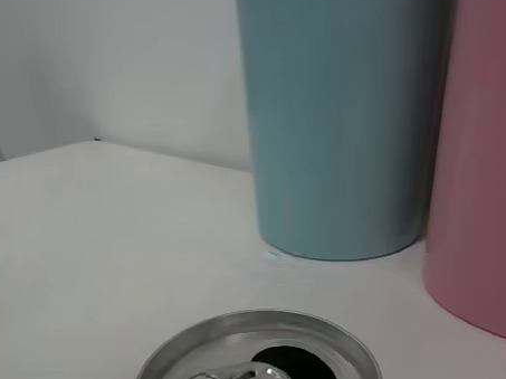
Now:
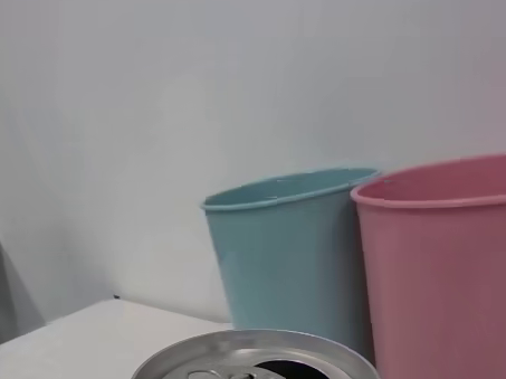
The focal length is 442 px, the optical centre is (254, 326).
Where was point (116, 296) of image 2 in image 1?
[97, 139]
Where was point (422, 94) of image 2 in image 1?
out of view
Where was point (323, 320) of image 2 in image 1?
[374, 102]
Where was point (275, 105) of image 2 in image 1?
out of view
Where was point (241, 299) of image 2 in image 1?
[268, 68]
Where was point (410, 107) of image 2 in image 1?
out of view
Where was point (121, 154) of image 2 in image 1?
out of view
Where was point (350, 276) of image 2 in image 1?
[422, 38]
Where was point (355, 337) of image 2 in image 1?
[409, 137]
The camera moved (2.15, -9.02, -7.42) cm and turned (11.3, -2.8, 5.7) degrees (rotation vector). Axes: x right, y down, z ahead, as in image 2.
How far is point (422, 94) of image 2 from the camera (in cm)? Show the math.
Same point in image 1: out of view, so can't triangulate
Estimated depth ≈ 36.7 cm
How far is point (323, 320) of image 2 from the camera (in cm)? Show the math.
Same point in image 1: (374, 102)
Lens distortion: small
Without the rotation = (374, 102) rotated by (-11.3, 2.8, -5.7) degrees = (370, 190)
Shift in y = 190 - 320 = -130 px
Pixels from centre = 190 - 326 = -136 px
Depth = (focal length × move down - pixels from centre × move ahead) / shift = (442 × (-9.02) - (-136) × (-7.42)) / (-130) = (-3986.84 - 1009.12) / (-130) = -4995.96 / (-130) = 38.4 cm
